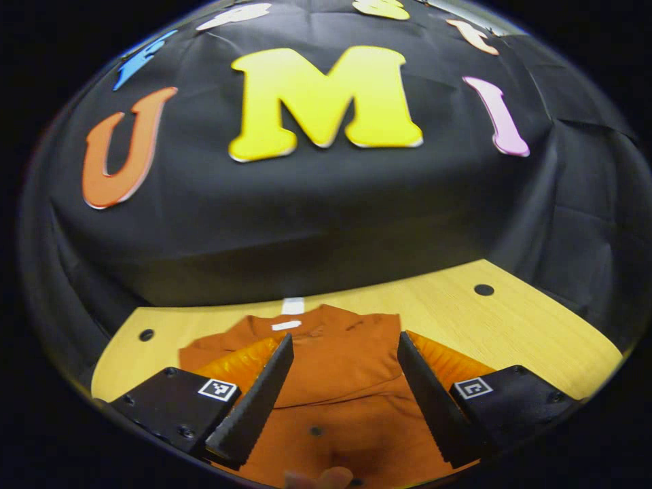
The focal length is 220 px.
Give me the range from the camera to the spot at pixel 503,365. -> ~0.208 meters
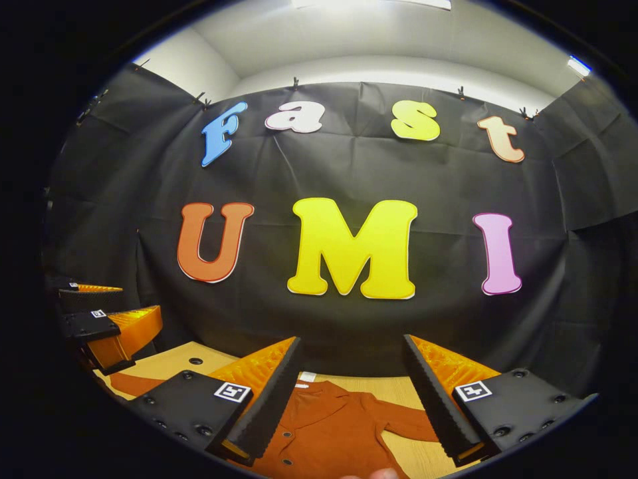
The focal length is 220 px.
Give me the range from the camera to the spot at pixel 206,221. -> ~0.660 meters
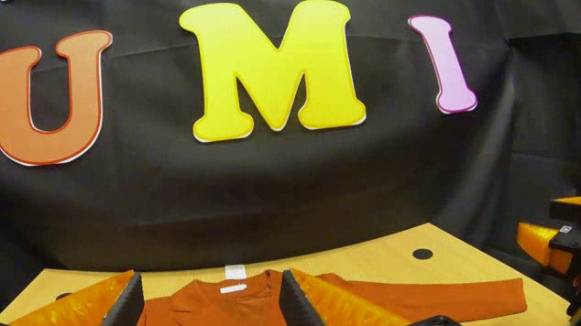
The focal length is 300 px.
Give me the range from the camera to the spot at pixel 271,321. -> ~0.447 meters
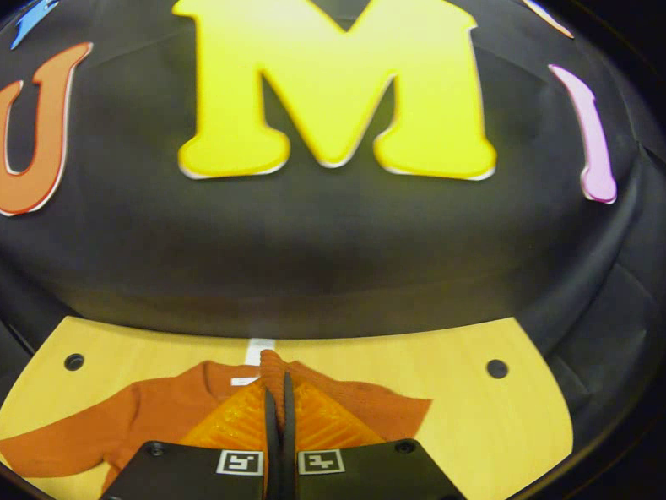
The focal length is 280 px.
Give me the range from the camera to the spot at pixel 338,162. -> ~0.261 meters
